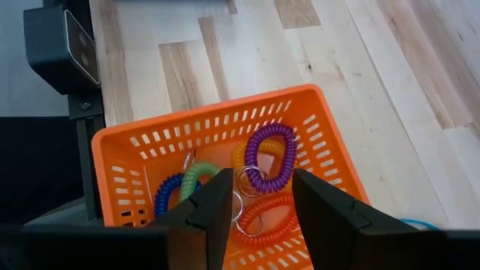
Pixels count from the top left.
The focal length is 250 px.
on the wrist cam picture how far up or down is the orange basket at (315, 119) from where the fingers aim 0.4 cm up.
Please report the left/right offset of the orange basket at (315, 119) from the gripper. 4.4 cm to the right.
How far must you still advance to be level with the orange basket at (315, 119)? Around 7.7 cm.
